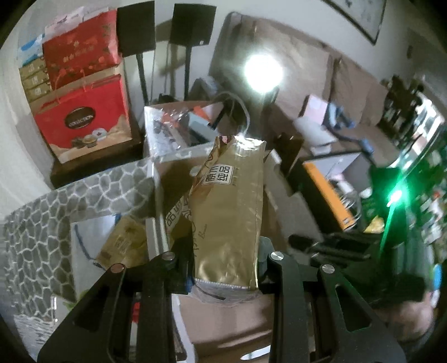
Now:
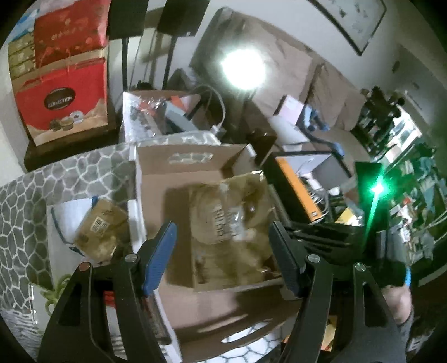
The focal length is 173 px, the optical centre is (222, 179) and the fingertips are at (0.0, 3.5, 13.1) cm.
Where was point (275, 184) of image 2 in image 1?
[303, 192]
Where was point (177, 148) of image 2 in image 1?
[200, 161]
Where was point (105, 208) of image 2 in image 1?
[127, 225]
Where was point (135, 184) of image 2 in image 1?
[154, 201]
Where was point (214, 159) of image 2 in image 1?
[237, 170]
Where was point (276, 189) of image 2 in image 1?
[304, 196]
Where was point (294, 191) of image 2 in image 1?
[324, 197]
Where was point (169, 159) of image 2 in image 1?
[192, 172]
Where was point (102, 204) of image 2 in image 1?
[125, 221]
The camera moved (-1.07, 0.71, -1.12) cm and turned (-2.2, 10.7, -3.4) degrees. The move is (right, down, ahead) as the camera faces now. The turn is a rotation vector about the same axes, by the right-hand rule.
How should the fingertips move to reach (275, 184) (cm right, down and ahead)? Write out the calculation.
In image 1: (303, 192)
Lens distortion: small
Without the rotation = (303, 192) rotated by (2.2, -10.7, 3.4) degrees = (266, 188)
Parallax in x = 266 - 275 = -9 px, too small to triangulate
Depth: about 30.6 cm
Right of the camera: about 9.7 cm
Down from the camera: about 1.0 cm
Offset = (right, down, depth) - fingertips = (9.7, 1.0, 30.6) - (0.0, 3.5, 13.1) = (9.7, -2.5, 17.5) cm
Between the fingers? no
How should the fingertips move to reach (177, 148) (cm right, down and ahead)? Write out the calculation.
In image 1: (200, 161)
Lens distortion: too large to triangulate
Depth: about 23.4 cm
Right of the camera: about -6.2 cm
Down from the camera: about -4.4 cm
Offset = (right, down, depth) - fingertips = (-6.2, -4.4, 23.4) - (0.0, 3.5, 13.1) = (-6.2, -7.9, 10.3) cm
Between the fingers? no
